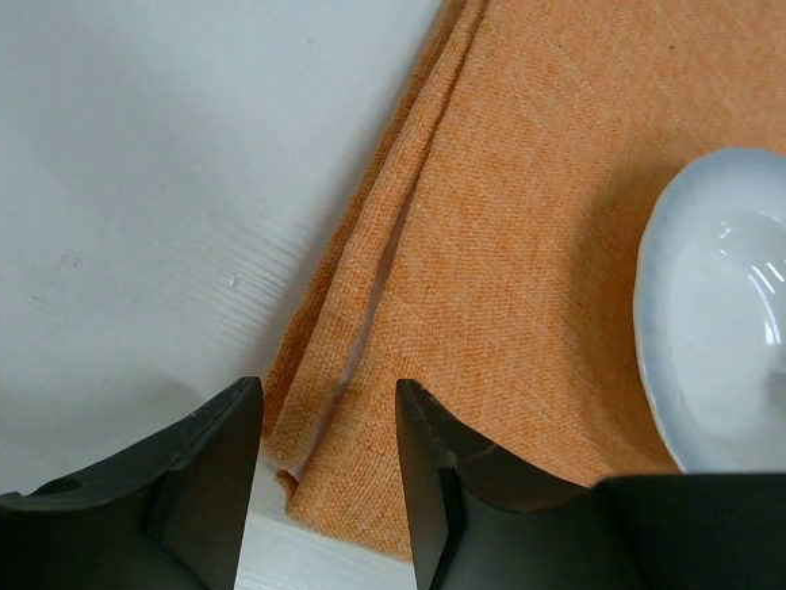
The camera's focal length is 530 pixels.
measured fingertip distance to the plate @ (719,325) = 22.9 cm
